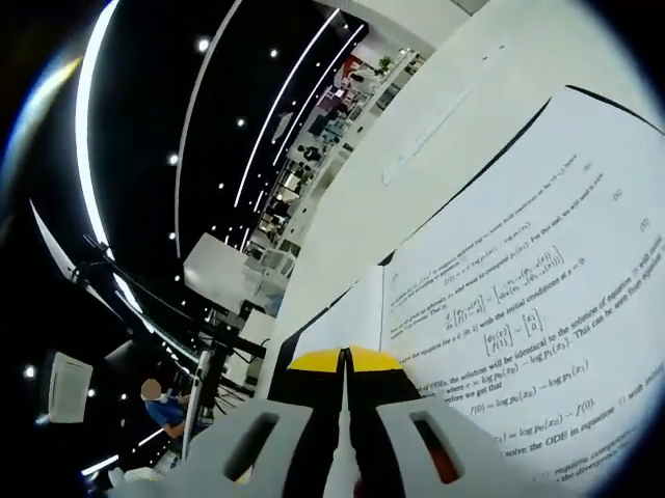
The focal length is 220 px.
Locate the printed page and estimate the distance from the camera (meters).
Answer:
(519, 311), 0.066 meters

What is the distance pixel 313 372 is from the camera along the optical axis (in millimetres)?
81

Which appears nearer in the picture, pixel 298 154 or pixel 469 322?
pixel 469 322

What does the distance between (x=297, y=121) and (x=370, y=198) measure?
20.362 feet

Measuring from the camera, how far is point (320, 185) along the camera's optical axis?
102.53 inches

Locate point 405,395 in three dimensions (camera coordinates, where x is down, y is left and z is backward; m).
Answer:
(0.052, -0.024, -0.066)

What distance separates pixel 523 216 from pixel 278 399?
0.443 feet

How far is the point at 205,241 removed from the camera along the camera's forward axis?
4.230 m

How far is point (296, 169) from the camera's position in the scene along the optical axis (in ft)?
16.547

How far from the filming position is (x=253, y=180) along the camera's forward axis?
5.058m

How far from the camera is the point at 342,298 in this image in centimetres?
24.9

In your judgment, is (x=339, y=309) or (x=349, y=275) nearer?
(x=339, y=309)

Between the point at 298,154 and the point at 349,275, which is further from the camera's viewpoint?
the point at 298,154

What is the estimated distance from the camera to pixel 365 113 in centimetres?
184.2

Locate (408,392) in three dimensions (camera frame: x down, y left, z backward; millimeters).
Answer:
(52, -25, -68)

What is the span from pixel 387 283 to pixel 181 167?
3323 mm

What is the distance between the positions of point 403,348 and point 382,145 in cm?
46.7

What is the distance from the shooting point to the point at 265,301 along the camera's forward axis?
12.990 feet
